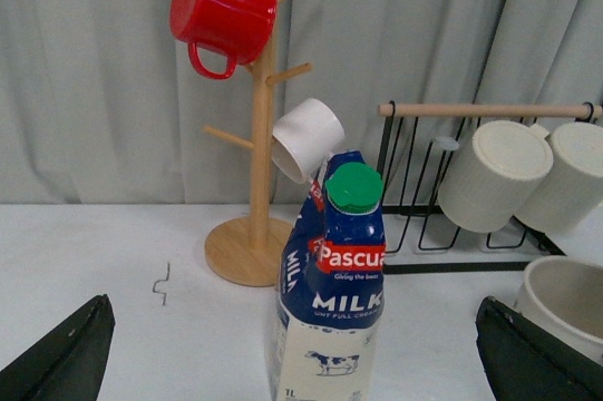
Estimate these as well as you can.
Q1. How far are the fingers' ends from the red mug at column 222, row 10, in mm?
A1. 307 mm in a straight line.

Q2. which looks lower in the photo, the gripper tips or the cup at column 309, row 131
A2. The gripper tips are lower in the photo.

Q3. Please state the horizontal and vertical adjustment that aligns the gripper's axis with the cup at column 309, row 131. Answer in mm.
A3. Shift 56 mm to the right and 94 mm down.

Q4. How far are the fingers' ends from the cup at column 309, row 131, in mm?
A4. 376 mm in a straight line.

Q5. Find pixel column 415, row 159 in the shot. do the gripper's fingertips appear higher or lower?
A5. In the shot, the gripper's fingertips appear lower than pixel column 415, row 159.

